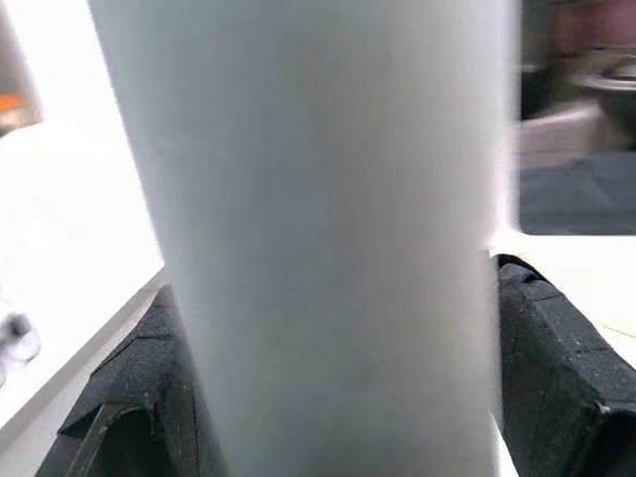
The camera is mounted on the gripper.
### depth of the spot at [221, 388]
6.2 centimeters

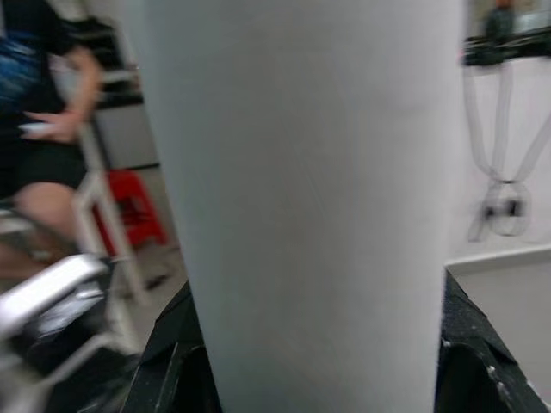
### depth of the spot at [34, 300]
15.1 centimeters

